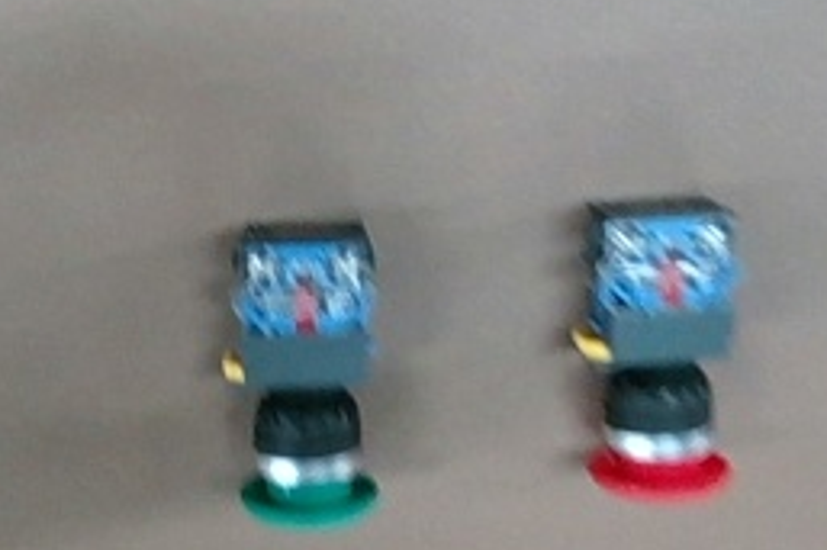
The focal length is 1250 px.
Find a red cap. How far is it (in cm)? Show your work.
Pixel: (661, 477)
Edge pixels: (593, 474), (728, 478)
Span in the image = √((728 − 593)² + (478 − 474)²) = 135 px
Real span ≈ 3.5 cm
Depth = focal length × real span ÷ span in the image = 1250 × 3.5 ÷ 135 = 32.4 cm
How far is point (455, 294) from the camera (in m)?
0.340
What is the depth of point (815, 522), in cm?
36.4
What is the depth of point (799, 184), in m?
0.333
